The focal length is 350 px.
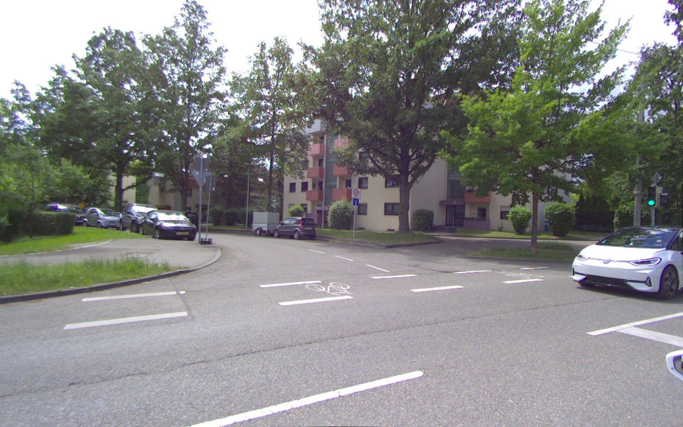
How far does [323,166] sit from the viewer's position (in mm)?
42493

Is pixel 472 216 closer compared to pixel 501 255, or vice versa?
pixel 501 255

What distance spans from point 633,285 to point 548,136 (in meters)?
7.69

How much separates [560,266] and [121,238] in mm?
17063

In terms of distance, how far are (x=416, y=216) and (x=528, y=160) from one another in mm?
19834

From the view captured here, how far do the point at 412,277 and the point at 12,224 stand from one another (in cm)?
2007

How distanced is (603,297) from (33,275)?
1142cm

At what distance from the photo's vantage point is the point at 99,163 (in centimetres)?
4463

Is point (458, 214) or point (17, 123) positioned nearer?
point (458, 214)

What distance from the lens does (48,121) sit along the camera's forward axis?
36658 millimetres

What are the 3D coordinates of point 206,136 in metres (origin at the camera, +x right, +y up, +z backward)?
(-14.30, 7.94, -36.52)

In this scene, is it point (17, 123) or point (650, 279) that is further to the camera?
point (17, 123)

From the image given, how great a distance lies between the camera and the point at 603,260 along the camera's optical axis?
8483 mm

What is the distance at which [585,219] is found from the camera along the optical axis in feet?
128

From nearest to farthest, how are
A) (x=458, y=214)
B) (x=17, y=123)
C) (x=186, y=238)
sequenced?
(x=186, y=238)
(x=458, y=214)
(x=17, y=123)

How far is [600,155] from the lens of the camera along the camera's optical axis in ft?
47.0

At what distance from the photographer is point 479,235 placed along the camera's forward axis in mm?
27490

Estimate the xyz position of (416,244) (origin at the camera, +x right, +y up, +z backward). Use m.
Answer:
(3.93, -1.49, -18.99)

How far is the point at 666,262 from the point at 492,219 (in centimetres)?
2730

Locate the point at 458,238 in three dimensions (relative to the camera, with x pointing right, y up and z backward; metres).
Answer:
(7.76, -1.47, -23.84)

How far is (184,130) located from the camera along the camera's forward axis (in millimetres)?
31417

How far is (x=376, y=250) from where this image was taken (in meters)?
15.3

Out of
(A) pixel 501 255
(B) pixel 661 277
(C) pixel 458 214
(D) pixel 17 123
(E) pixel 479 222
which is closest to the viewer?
(B) pixel 661 277
